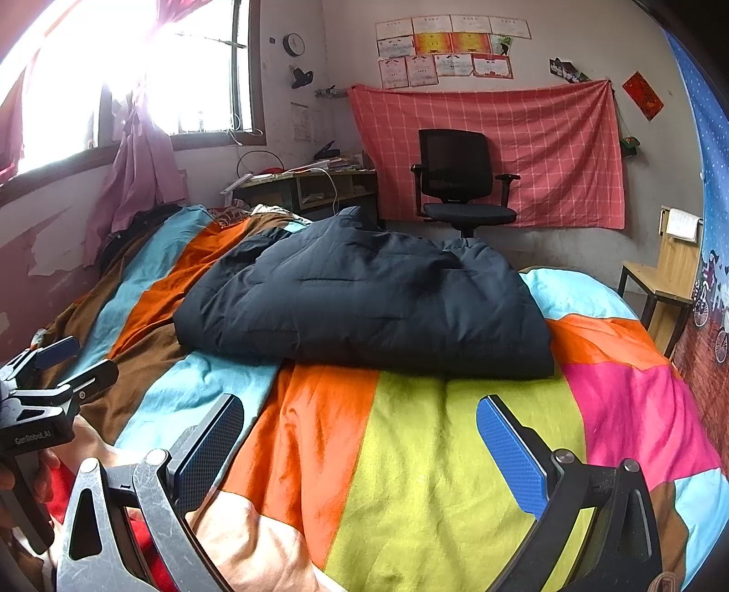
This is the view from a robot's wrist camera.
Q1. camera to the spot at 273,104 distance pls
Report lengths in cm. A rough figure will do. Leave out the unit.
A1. 119

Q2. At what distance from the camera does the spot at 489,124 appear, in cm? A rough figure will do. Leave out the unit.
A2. 134

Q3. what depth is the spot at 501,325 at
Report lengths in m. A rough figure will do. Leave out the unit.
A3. 0.26

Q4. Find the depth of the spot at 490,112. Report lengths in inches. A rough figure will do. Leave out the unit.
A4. 51

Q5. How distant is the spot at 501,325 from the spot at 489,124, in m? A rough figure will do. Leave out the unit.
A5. 1.79

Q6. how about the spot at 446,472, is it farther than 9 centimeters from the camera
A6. yes

